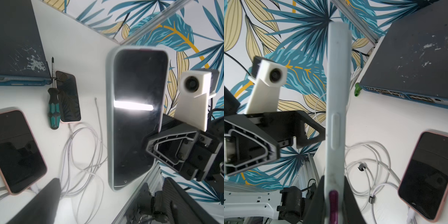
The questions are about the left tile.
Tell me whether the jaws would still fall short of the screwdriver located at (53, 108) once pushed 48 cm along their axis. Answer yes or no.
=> No.
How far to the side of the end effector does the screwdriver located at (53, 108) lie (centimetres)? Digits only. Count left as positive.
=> +14.6
